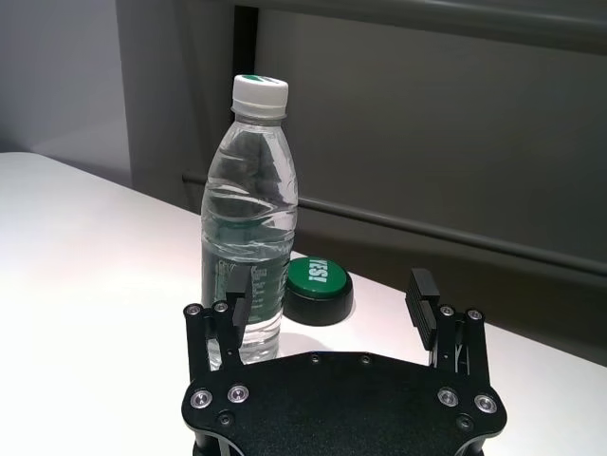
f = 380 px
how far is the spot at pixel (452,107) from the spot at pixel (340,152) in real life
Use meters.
0.258 m

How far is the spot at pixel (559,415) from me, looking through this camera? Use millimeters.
310 mm

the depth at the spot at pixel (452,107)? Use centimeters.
76.7 cm

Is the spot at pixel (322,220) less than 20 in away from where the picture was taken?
Nope

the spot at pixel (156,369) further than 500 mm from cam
Nope

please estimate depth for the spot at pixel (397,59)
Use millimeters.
757 mm

